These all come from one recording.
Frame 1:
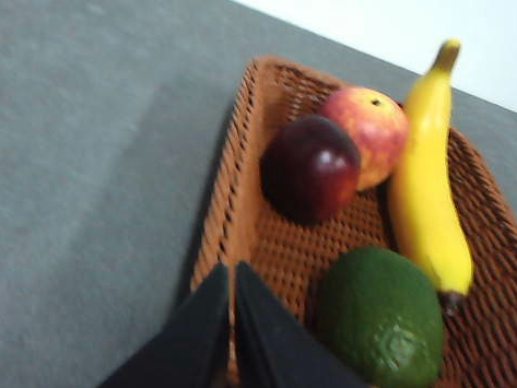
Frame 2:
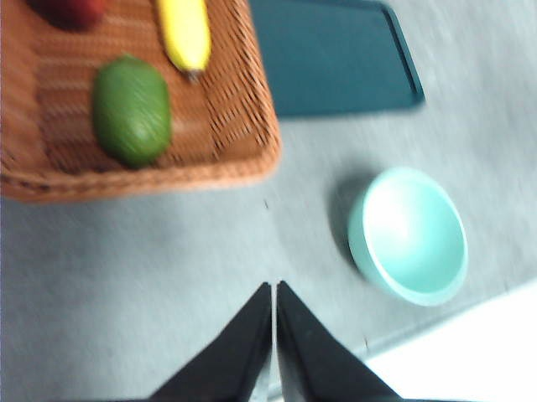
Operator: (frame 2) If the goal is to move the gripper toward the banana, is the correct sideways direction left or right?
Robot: Left
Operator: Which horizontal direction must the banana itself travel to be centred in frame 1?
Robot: Left
